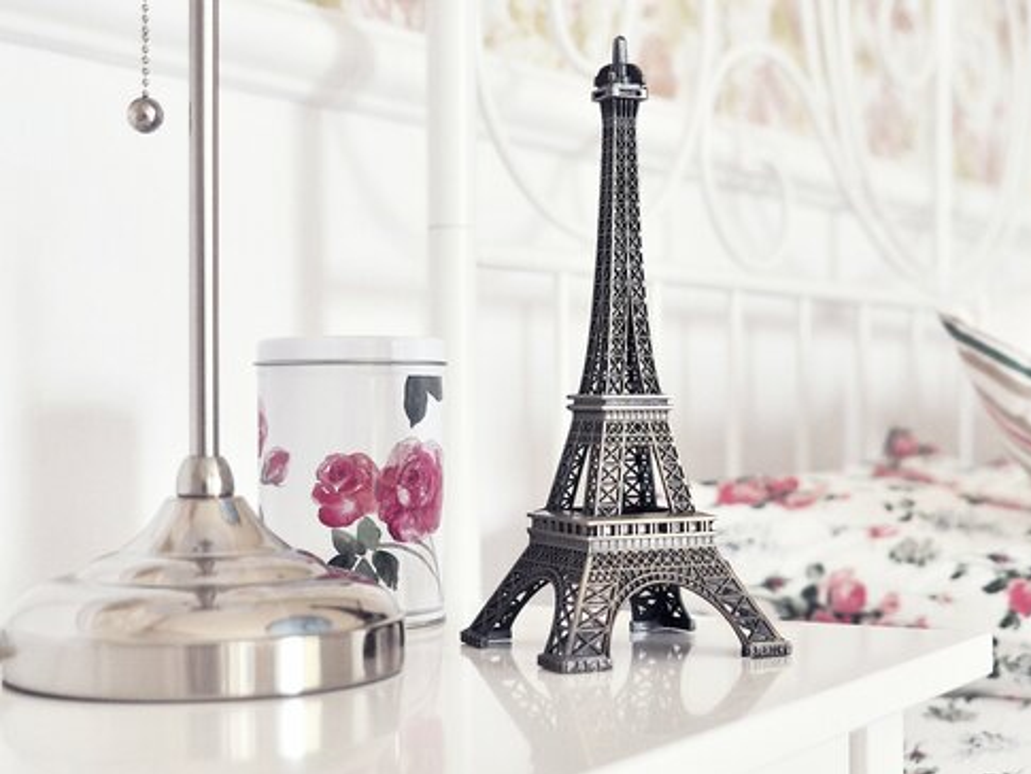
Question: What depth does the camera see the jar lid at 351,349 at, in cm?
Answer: Estimated at 103.9 centimeters.

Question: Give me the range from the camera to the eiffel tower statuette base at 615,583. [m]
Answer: Maybe 0.964 meters.

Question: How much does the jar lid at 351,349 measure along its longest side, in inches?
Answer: It comes to about 3.2 inches.

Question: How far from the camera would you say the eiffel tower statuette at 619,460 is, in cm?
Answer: I'd say 100.1 centimeters.

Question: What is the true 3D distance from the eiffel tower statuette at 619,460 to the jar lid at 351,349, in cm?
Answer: About 13.2 centimeters, straight-line.

